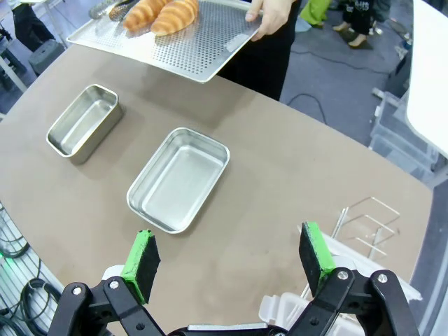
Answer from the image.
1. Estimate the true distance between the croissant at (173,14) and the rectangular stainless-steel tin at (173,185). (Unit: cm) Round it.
32
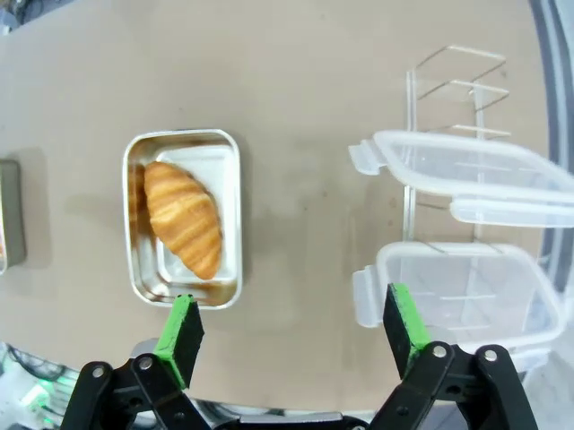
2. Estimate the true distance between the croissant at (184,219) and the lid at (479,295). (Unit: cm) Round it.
37
